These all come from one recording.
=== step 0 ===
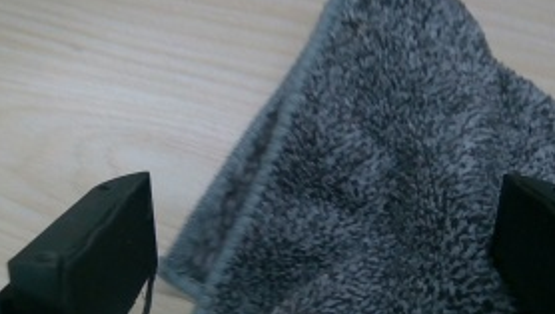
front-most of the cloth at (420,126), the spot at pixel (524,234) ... spot at pixel (524,234)
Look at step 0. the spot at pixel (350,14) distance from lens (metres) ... 0.14
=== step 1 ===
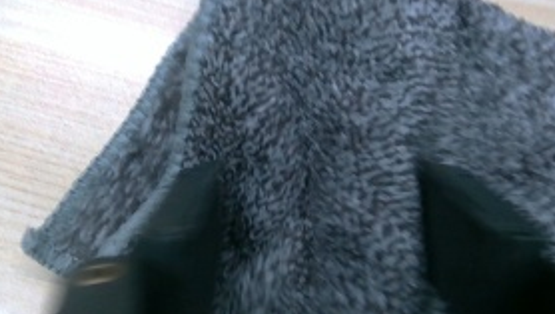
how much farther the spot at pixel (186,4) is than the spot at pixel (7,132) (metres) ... 0.02
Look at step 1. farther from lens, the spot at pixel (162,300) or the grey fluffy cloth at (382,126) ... grey fluffy cloth at (382,126)
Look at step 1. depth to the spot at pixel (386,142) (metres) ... 0.11
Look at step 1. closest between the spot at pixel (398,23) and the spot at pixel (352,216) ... spot at pixel (352,216)
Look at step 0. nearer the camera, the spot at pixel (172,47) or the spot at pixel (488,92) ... spot at pixel (488,92)
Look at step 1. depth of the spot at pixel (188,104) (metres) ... 0.11
